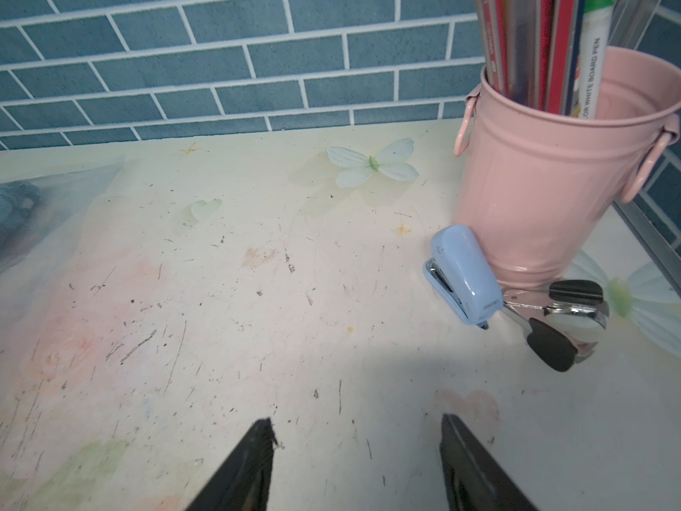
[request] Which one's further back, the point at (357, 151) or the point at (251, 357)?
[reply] The point at (357, 151) is further.
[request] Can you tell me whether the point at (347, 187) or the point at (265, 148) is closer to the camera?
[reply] The closer one is the point at (347, 187).
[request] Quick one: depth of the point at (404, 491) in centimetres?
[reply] I'd say 14.5 cm.
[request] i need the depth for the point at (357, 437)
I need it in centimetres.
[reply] Approximately 16.3 cm.
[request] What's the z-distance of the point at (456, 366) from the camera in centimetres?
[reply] Estimated at 18.1 cm.
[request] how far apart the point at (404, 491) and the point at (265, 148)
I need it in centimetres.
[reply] Approximately 36.8 cm.
